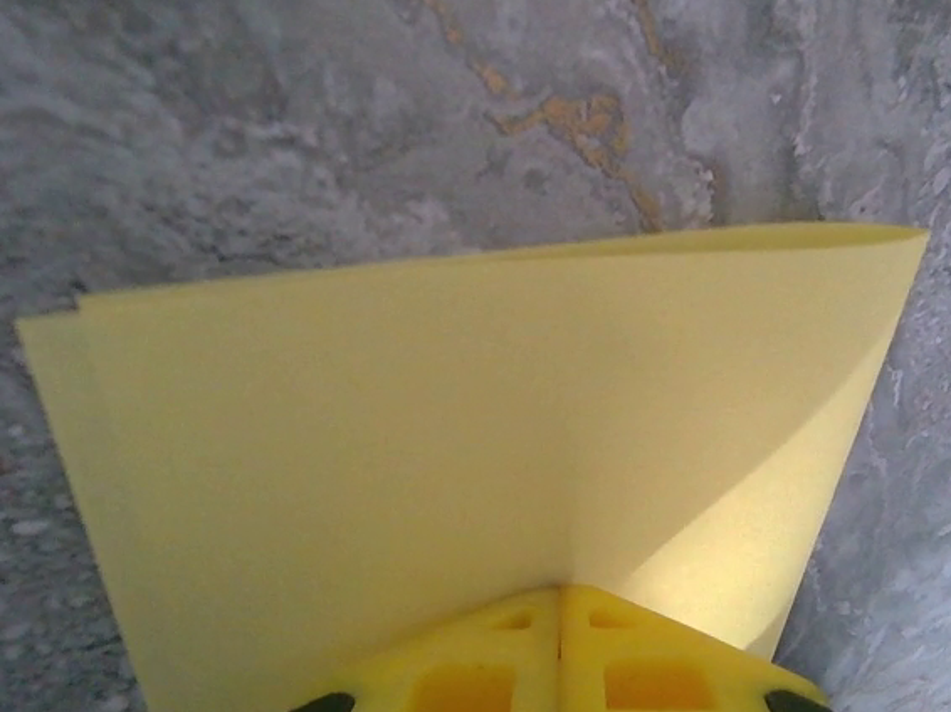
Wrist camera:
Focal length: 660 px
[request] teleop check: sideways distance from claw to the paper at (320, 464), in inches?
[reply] left by 0.9 inches
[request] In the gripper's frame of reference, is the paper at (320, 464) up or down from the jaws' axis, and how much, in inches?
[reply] up by 1.5 inches
